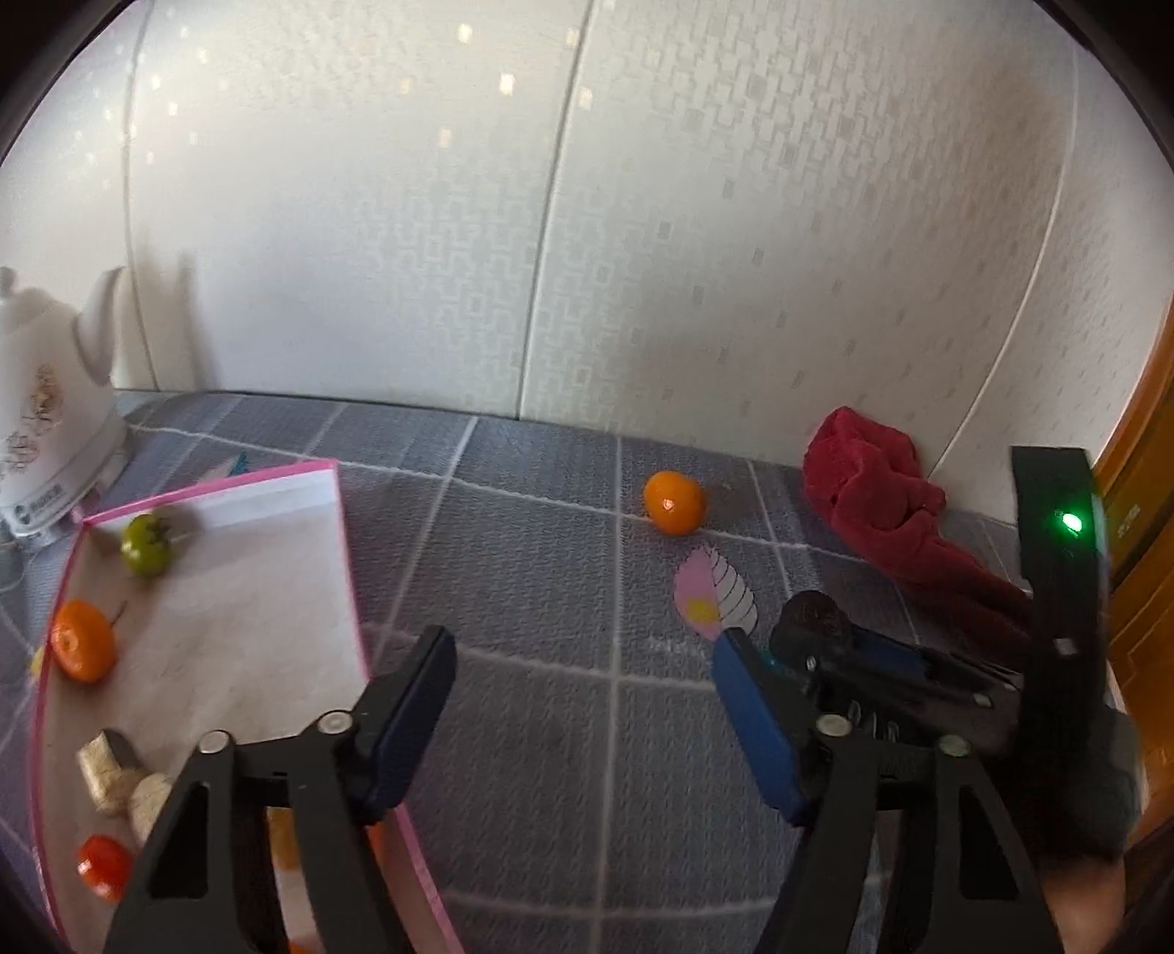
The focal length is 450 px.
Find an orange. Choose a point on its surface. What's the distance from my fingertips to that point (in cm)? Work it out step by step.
Where the fingertips would meet: at (582, 629), depth: about 13.1 cm
Orange: at (673, 501), depth: about 24.6 cm
Ahead = object depth - fingertip depth = 24.6 - 13.1 = 11.5 cm
Right of the fingertips: about 5.0 cm
Down from the fingertips: about -4.0 cm
Total distance = sqrt(ahead^2 + right^2 + down^2) = sqrt(11.5^2 + 5.0^2 + (-4.0)^2) = 13.2 cm
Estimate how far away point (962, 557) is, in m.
0.227
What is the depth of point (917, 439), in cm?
32.1
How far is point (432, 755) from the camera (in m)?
0.150
